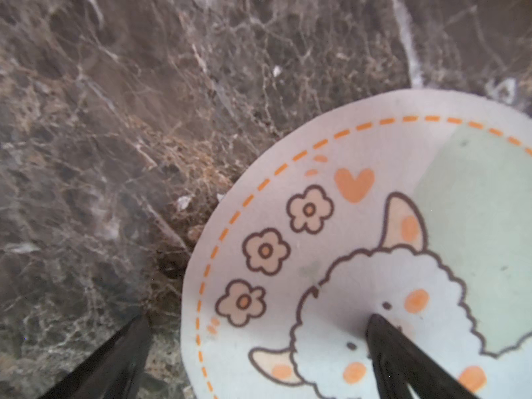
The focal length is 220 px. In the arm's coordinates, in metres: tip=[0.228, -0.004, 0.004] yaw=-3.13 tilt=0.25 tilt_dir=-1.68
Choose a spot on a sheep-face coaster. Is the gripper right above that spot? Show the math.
Sheep-face coaster: at (407, 212)
Spot straight below the gripper: (259, 324)
Error right in the picture ≈ 0.054 m
Error up in the picture ≈ 0.047 m
Picture right, in the arm's axes = (cos(yaw), sin(yaw)) = (cos(-3.13), sin(-3.13)) = (-1.000, -0.012)
Picture up, in the arm's axes = (-sin(yaw), cos(yaw)) = (0.012, -1.000)
Move = error right × picture right + error up × picture up = 0.054 × (-1.000, -0.012) + 0.047 × (0.012, -1.000) = (-0.053, -0.048) m
Goal = tip + move = (0.228, -0.004) + (-0.053, -0.048) = (0.175, -0.052) m
Distance to move = √((-0.053)² + (-0.048)²) = 0.072 m
Lined up (within 0.02 m)? 0.072 ≥ 0.02, so no
